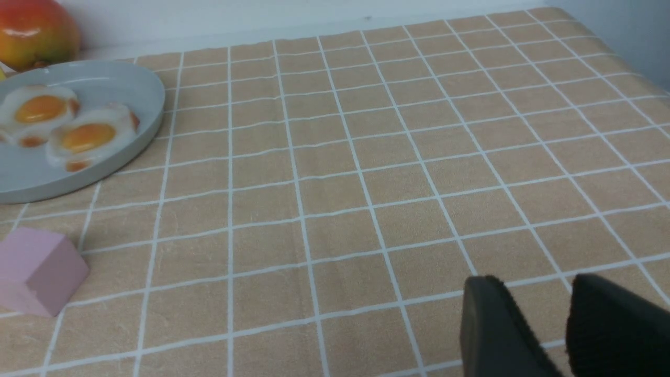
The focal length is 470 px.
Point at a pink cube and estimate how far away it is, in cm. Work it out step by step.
Location: (43, 265)
Edge pixels: (36, 314), (48, 231)
Apparent size = √((48 − 36)² + (314 − 231)²) = 84 px
Physical size ≈ 4.7 cm
Distance = focal length × physical size ÷ apparent size = 470 × 4.7 ÷ 84 = 26.3 cm
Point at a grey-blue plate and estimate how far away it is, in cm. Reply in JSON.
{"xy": [105, 81], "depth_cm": 45.9}
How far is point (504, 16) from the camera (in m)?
0.528
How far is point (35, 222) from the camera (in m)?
0.330
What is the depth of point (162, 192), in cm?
34.7
